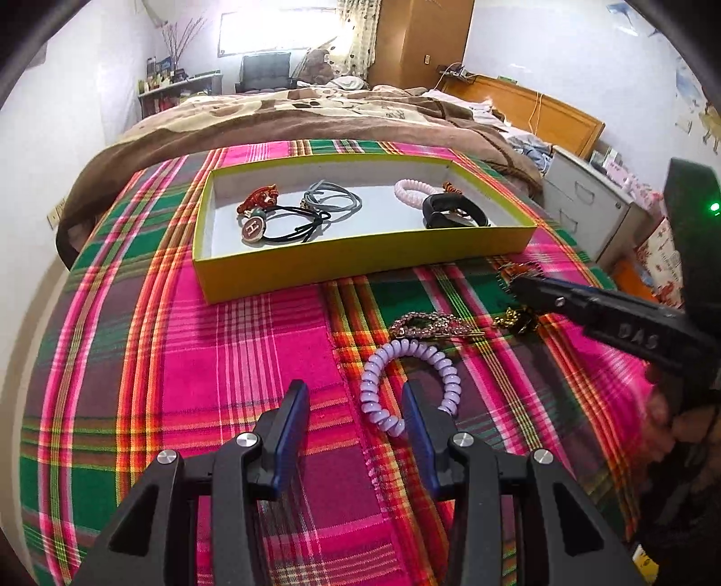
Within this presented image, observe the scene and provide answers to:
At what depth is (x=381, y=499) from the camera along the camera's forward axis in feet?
0.324

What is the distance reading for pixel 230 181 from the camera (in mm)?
224

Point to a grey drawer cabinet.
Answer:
(586, 203)

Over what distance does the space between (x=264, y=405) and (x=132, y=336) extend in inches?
3.93

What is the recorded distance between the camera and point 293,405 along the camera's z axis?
0.099 meters

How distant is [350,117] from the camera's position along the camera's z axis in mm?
775

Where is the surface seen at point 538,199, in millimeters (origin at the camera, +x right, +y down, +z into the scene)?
(759, -489, 906)

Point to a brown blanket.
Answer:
(315, 112)

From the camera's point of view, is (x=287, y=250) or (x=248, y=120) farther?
(x=248, y=120)

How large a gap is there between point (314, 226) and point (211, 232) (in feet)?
0.274

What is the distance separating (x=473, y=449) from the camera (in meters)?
0.072

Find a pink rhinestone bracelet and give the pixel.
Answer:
(428, 325)

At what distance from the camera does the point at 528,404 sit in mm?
134

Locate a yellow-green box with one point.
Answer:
[360, 264]

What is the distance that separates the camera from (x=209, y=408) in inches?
4.50

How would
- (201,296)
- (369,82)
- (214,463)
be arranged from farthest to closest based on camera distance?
1. (369,82)
2. (201,296)
3. (214,463)

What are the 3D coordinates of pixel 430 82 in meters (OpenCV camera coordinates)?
(0.598, -1.908, 1.605)

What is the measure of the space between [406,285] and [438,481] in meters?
0.136

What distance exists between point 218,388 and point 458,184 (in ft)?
1.071

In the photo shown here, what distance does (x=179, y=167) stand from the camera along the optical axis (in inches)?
11.40

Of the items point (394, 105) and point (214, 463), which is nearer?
point (214, 463)

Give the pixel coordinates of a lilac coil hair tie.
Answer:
(444, 369)
